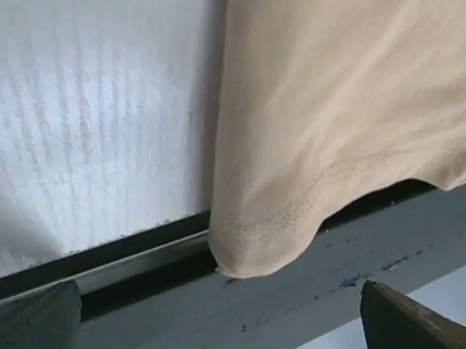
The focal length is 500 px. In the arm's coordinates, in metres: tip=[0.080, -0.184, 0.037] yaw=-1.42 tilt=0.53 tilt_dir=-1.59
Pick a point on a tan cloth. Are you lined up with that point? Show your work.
Tan cloth: at (400, 51)
Going straight down, the gripper lands at: (169, 224)
Error right in the image ≈ 0.080 m
Error up in the image ≈ 0.039 m
Image right, in the arm's axes = (cos(yaw), sin(yaw)) = (cos(-1.42), sin(-1.42)) = (0.150, -0.989)
Image up, in the arm's axes = (-sin(yaw), cos(yaw)) = (0.989, 0.150)
Move = error right * image right + error up * image up = 0.080 * (0.150, -0.989) + 0.039 * (0.989, 0.150) = (0.051, -0.073) m
Target = tip + move = (0.080, -0.184) + (0.051, -0.073) = (0.131, -0.257) m
Distance to move = sqrt(0.051^2 + (-0.073)^2) = 0.089 m
Lined up (within 0.02 m)? 0.089 >= 0.02, so no
